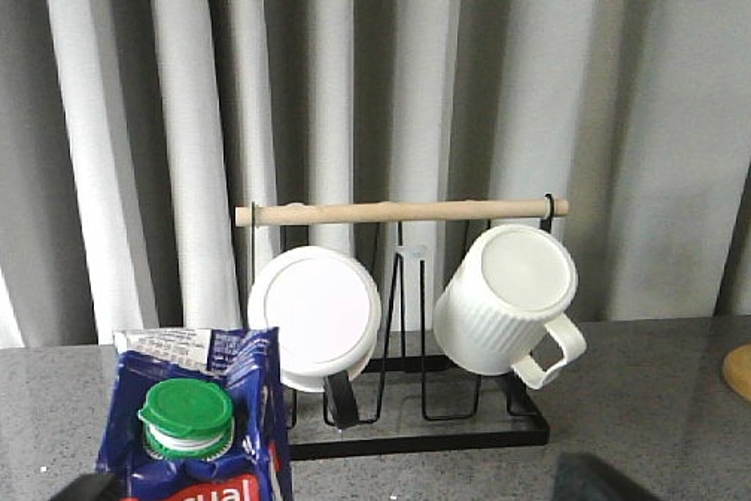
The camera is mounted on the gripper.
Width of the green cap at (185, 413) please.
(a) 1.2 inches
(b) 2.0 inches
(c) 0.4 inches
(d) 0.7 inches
a
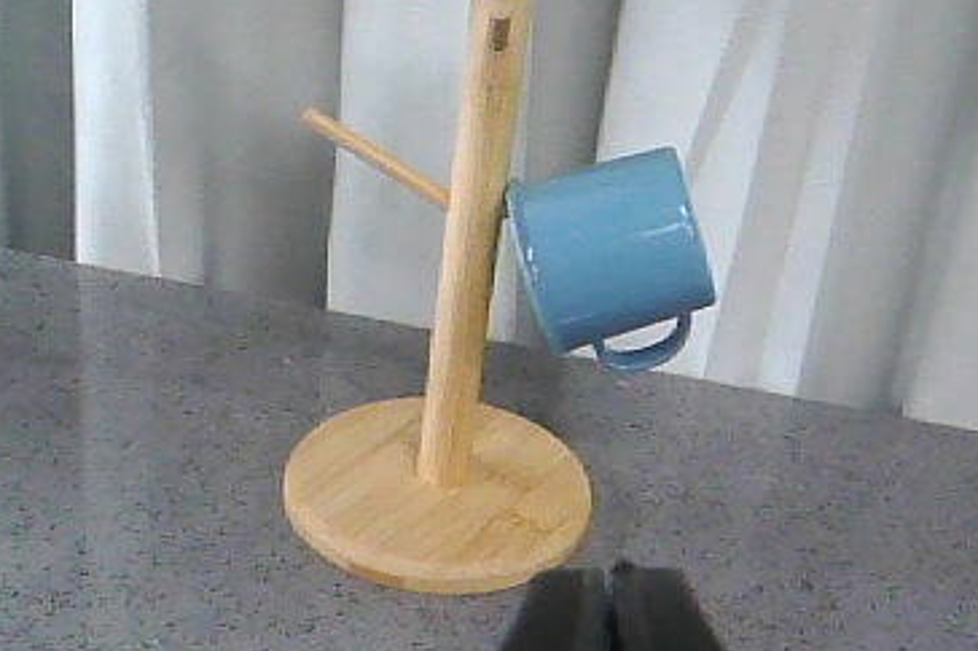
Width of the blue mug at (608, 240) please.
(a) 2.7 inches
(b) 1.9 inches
a
